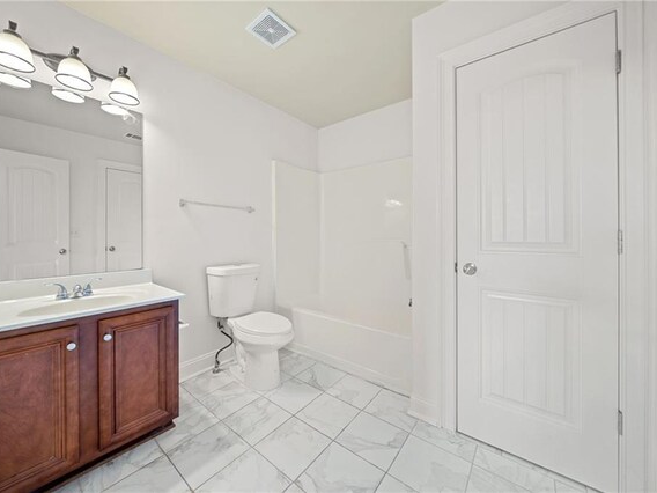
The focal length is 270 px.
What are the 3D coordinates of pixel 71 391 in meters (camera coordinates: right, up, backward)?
(-1.07, -0.60, -1.10)

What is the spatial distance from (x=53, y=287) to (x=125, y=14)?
63.7 inches

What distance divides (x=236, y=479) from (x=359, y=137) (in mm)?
2925

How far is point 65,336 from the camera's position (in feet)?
3.57

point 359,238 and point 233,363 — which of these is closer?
point 233,363

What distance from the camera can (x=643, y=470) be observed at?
108 cm

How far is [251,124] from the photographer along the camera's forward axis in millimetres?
2481

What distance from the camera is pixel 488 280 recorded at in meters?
1.41

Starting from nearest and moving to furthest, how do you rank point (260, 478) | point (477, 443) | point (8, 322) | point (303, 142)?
1. point (8, 322)
2. point (260, 478)
3. point (477, 443)
4. point (303, 142)

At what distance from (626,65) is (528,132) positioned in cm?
37

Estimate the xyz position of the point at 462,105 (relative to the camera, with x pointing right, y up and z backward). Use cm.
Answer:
(73, 77, -148)

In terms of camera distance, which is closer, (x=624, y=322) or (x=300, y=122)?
(x=624, y=322)

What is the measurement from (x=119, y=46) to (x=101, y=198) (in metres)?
0.99

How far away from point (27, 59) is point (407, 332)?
3.01m

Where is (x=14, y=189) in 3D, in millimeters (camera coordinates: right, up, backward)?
(-1601, 293, -1350)

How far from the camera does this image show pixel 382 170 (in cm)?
276

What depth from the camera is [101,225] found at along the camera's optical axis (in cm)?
164

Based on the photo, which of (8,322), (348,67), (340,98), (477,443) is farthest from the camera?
(340,98)

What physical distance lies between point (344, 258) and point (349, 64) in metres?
1.83

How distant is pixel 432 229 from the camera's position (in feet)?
5.13

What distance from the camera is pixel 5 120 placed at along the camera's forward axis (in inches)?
52.6

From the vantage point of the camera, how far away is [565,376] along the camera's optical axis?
124cm

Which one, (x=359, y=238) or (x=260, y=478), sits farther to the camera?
(x=359, y=238)
